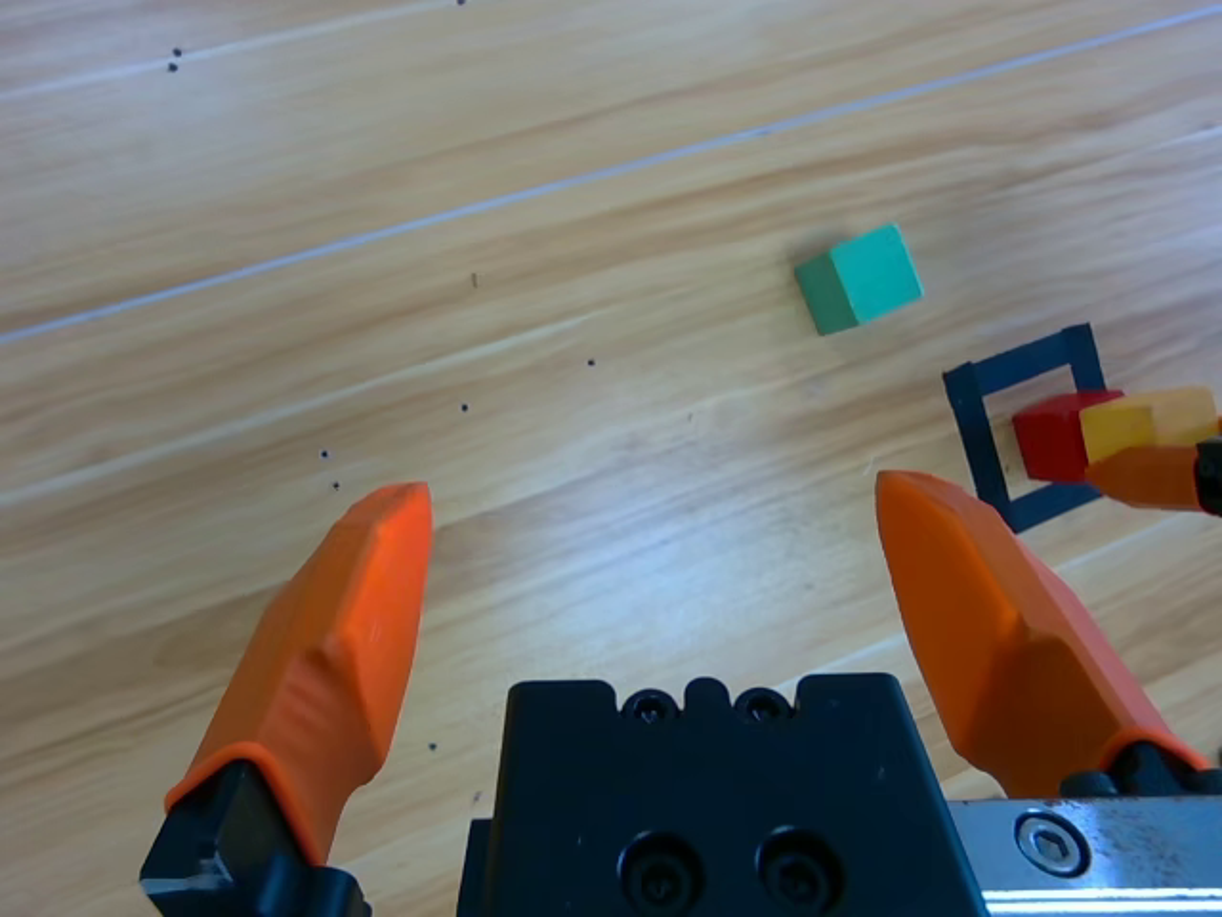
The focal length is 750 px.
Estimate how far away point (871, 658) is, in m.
0.415
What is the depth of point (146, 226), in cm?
33.8
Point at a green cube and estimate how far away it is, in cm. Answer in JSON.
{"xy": [860, 281], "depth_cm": 36.4}
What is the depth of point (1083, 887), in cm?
6.5
